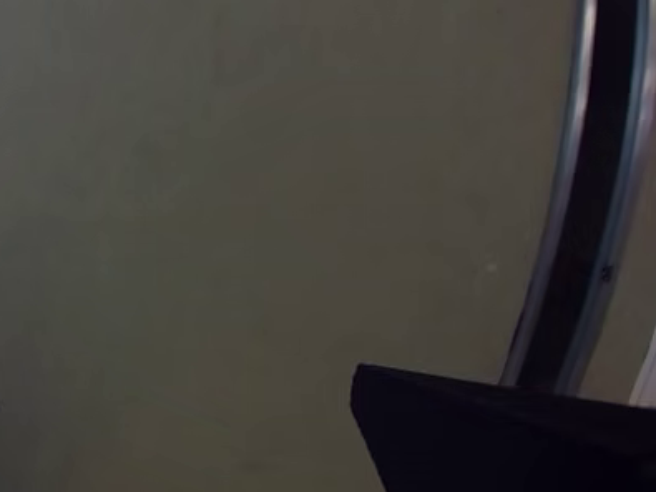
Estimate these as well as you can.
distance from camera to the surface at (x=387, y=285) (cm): 47
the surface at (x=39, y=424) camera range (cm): 40
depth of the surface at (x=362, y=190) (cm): 44
